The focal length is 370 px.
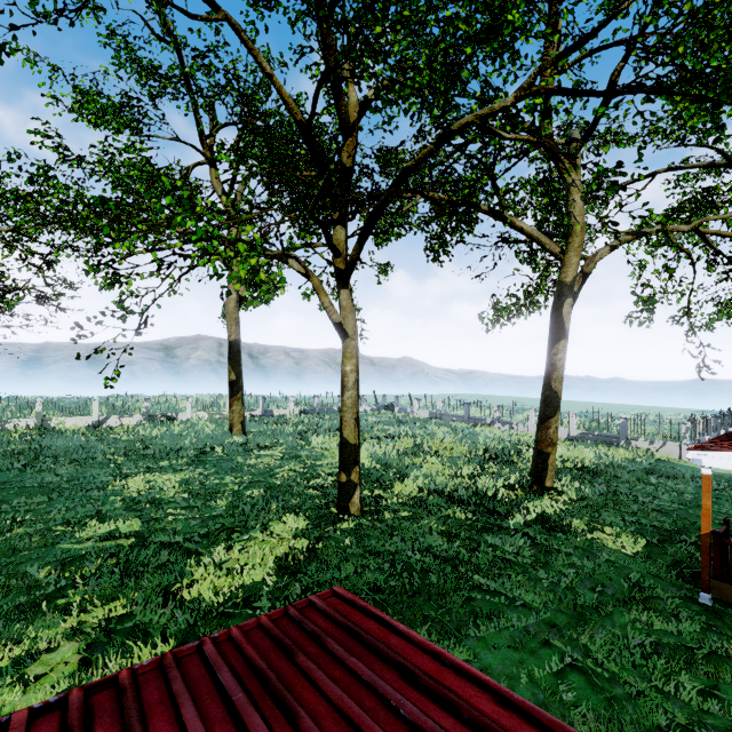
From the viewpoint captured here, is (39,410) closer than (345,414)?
No

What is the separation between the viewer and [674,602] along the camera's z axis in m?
7.73

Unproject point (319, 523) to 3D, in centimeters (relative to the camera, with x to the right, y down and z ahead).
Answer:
(-143, 484, 1127)

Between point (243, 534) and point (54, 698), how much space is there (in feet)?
31.6

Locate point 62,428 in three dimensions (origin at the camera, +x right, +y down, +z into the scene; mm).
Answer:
(-21714, 4457, 26172)

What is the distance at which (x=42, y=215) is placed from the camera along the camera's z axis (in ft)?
80.4

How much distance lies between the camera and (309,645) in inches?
73.3

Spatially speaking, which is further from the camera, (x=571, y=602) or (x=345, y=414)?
(x=345, y=414)

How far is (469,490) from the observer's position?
14.0 metres

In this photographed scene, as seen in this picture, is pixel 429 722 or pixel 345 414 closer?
pixel 429 722

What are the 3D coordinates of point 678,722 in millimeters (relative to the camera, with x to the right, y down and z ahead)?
(4267, 4860, 4992)

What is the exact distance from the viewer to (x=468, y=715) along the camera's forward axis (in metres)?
1.36

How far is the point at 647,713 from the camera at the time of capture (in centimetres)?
500

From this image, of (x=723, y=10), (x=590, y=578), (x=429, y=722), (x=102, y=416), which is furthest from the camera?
(x=102, y=416)

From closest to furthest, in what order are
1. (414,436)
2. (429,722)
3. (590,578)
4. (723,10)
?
(429,722), (590,578), (723,10), (414,436)

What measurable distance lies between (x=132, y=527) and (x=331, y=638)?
448 inches

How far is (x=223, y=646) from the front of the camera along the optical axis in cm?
189

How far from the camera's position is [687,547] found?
1025 cm

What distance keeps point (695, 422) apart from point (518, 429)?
11.3m

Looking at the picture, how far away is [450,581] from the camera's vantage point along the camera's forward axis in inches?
312

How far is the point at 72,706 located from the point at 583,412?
65.6 meters

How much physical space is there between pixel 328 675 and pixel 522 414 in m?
47.3

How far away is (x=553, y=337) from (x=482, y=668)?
12.1 m
